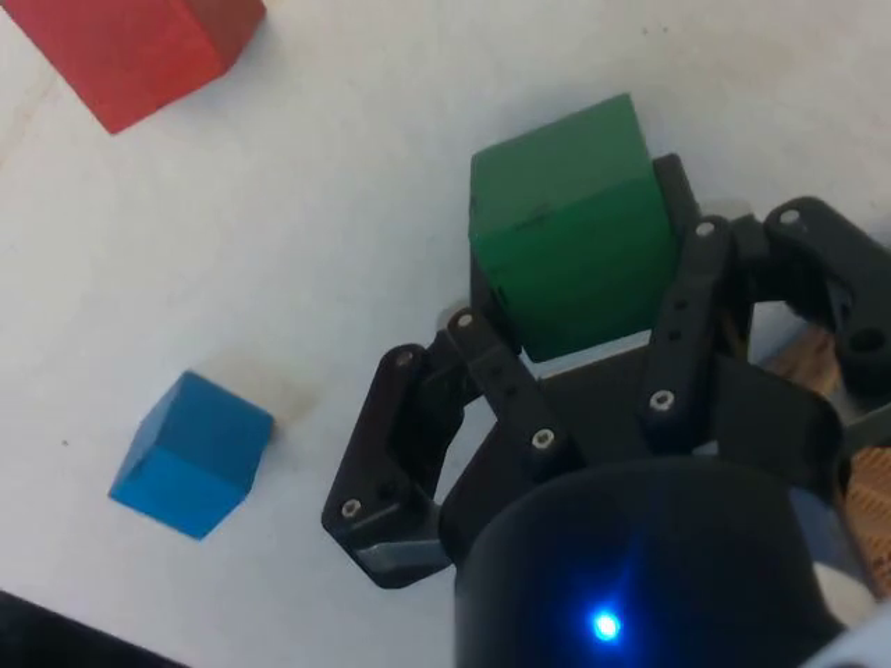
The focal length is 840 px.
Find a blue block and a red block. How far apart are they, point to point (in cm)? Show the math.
Blue block: pixel (188, 455), depth ≈ 37.6 cm
Red block: pixel (127, 45), depth ≈ 25.2 cm
Difference across the image ≈ 13.8 cm
Depth difference = 37.6 - 25.2 = 12.4 cm
Straight-line distance = √(difference across the image² + depth difference²) = √(13.8² + 12.4²) = 18.6 cm
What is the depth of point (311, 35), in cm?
29.9
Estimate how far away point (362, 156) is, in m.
0.327
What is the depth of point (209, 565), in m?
0.511
